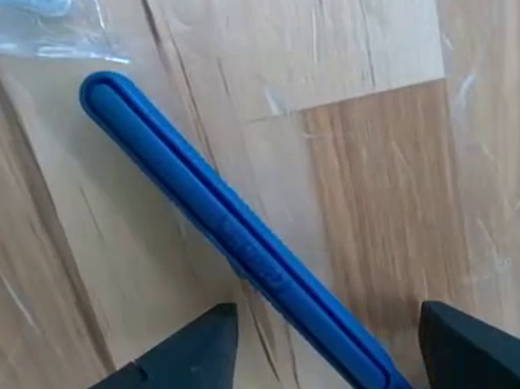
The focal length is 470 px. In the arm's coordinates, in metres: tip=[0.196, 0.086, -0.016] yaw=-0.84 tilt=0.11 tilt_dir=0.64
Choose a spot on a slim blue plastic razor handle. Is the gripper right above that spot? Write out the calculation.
Slim blue plastic razor handle: at (118, 105)
Going straight down, the gripper lands at: (336, 318)
Offset right in the image ≈ -0.042 m
Offset up in the image ≈ 0.047 m
Image right, in the arm's axes = (cos(yaw), sin(yaw)) = (cos(-0.84), sin(-0.84)) = (0.667, -0.745)
Image up, in the arm's axes = (-sin(yaw), cos(yaw)) = (0.745, 0.667)
Move = offset right · image right + offset up · image up = -0.042 · (0.667, -0.745) + 0.047 · (0.745, 0.667) = (0.007, 0.063) m
Goal = tip + move = (0.196, 0.086) + (0.007, 0.063) = (0.203, 0.149) m
Length of the move = √(0.007² + 0.063²) = 0.063 m
Lined up (within 0.02 m)? 0.063 ≥ 0.02, so no
